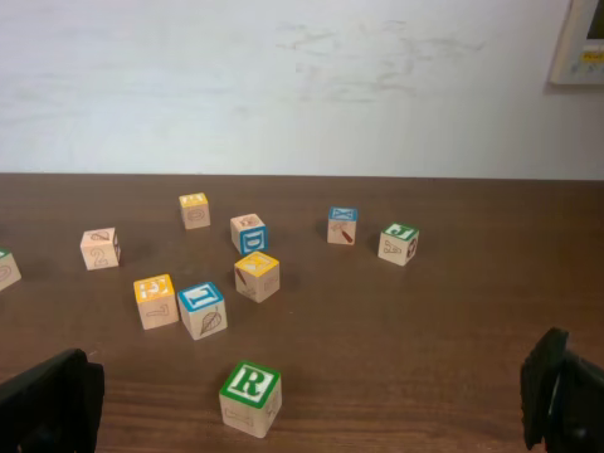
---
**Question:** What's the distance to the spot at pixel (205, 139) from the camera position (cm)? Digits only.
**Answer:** 59.7

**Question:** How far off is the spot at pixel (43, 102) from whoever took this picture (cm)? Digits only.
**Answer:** 57.1

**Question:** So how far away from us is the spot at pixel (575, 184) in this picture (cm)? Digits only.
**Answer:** 61.5

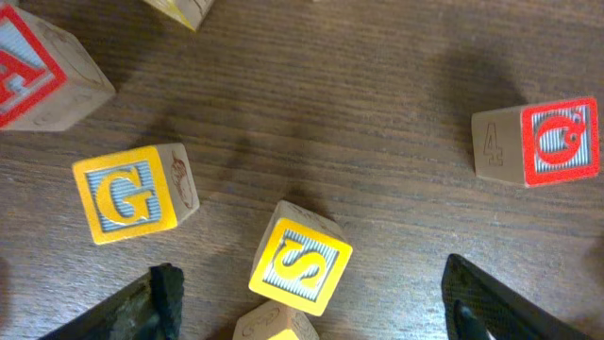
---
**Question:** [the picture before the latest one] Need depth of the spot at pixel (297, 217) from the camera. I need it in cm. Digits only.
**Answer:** 51.3

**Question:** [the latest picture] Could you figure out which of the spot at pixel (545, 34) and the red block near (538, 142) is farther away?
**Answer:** spot at pixel (545, 34)

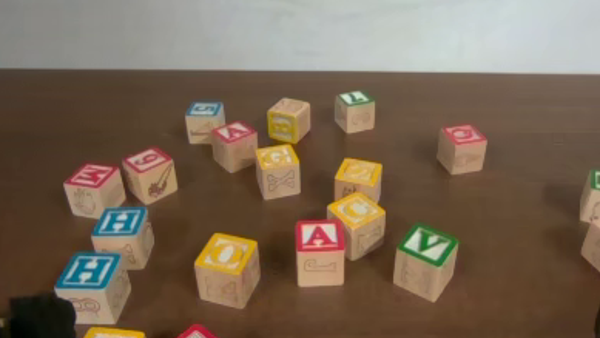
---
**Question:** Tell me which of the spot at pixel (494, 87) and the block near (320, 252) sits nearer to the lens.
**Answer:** block near (320, 252)

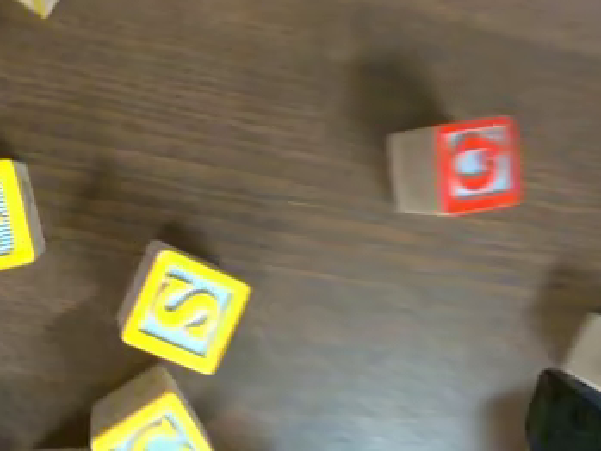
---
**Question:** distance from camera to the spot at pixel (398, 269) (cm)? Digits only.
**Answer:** 22.6

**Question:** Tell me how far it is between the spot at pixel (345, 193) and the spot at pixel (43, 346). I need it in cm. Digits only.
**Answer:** 12.2

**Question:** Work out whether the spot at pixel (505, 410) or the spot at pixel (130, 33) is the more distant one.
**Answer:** spot at pixel (505, 410)

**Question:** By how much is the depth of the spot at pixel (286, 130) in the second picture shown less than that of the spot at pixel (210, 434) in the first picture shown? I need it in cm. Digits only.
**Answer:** 12.1

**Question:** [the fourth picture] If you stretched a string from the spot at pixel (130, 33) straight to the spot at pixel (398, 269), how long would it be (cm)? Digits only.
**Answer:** 13.3

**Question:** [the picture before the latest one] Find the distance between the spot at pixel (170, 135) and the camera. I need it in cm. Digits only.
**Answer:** 49.6

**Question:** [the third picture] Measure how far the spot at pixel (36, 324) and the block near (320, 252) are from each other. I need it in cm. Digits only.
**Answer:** 23.9

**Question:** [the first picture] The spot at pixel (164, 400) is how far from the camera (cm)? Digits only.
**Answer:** 28.1

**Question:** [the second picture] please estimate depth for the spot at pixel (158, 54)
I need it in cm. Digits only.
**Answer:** 13.4

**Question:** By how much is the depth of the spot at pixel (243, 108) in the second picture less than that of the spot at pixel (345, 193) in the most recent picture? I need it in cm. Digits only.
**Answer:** 7.8

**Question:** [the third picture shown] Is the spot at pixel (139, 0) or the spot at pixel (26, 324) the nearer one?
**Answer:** spot at pixel (26, 324)

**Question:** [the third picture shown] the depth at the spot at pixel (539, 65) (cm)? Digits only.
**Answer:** 59.3

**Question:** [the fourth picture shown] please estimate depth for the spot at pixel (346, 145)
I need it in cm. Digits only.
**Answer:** 21.5

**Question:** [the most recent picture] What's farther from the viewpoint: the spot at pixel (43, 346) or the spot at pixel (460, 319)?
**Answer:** spot at pixel (460, 319)

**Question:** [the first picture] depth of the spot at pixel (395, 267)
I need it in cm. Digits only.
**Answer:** 42.4

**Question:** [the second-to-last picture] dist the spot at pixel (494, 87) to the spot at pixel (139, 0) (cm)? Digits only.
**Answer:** 42.6

